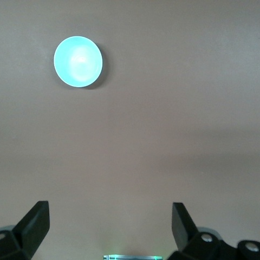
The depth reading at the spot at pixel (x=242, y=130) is 59.0 cm.
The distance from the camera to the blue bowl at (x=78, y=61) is 54.2 cm.
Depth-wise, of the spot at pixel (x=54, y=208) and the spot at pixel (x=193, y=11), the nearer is the spot at pixel (x=193, y=11).
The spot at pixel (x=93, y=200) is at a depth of 64.3 cm.
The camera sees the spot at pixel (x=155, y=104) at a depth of 57.5 cm.
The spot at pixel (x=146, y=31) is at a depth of 53.4 cm.
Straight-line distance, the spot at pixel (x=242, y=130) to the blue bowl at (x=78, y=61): 48.5 cm.
